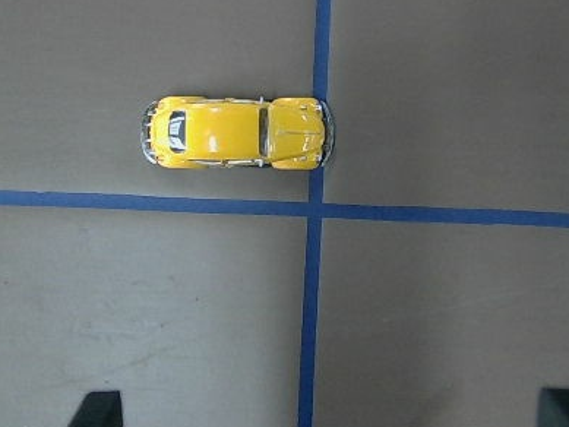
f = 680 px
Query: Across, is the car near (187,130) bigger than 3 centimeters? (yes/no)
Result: yes
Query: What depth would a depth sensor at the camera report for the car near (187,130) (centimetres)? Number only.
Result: 42.7
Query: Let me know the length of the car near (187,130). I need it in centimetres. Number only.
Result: 13.1
